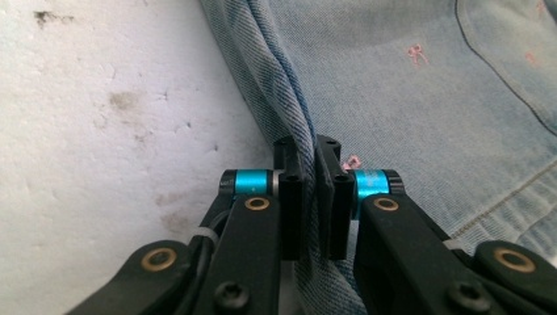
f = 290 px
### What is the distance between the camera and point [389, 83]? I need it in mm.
Its depth is about 157 millimetres.

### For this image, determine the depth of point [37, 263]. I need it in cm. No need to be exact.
Around 8 centimetres.

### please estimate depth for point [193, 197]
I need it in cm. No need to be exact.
10 centimetres.

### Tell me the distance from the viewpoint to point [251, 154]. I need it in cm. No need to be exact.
Approximately 11 centimetres.

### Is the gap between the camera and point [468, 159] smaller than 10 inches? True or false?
true

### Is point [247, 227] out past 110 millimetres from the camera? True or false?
false

